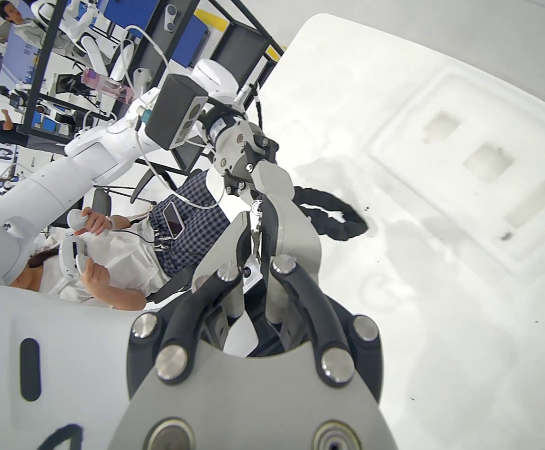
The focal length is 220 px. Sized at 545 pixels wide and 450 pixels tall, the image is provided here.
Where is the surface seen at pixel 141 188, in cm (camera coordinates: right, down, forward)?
(-62.4, -17.3, 100.1)

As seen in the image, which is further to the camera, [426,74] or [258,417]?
[426,74]

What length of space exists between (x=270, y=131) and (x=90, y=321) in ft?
1.87

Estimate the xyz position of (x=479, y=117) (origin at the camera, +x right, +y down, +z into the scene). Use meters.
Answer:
(0.333, -0.171, 0.329)

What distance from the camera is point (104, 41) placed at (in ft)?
9.69

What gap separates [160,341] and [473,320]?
475 millimetres

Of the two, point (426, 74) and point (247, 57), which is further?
point (247, 57)

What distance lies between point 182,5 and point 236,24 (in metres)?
0.38

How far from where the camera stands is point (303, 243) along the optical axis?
0.10 m

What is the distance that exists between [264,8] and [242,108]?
1947 mm

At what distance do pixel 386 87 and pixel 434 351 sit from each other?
0.51 metres

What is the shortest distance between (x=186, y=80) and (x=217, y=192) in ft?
1.77

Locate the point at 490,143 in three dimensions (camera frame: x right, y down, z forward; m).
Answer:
(0.342, -0.126, 0.323)

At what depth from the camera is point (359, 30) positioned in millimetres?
470

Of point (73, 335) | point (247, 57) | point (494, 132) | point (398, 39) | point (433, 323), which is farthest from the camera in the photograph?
point (247, 57)

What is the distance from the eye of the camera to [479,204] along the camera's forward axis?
331 millimetres

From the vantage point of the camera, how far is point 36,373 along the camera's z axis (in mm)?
205

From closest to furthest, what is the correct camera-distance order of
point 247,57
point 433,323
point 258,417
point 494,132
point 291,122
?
point 258,417, point 494,132, point 433,323, point 291,122, point 247,57

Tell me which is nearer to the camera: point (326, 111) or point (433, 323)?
point (433, 323)

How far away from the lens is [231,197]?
2.224 feet

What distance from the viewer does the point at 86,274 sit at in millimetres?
695

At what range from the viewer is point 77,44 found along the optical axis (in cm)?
203.1

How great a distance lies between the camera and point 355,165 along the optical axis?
47.3cm
